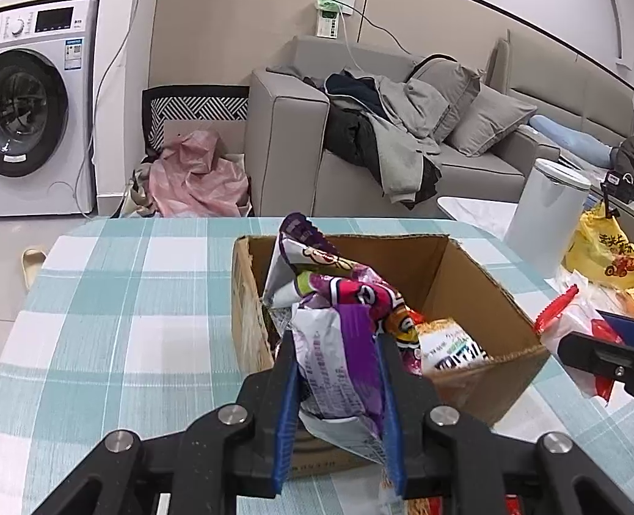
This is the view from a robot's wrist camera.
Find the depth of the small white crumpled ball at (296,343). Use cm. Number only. No small white crumpled ball in view.
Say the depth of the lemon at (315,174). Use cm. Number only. Lemon not found.
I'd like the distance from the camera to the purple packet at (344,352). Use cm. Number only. 11.3
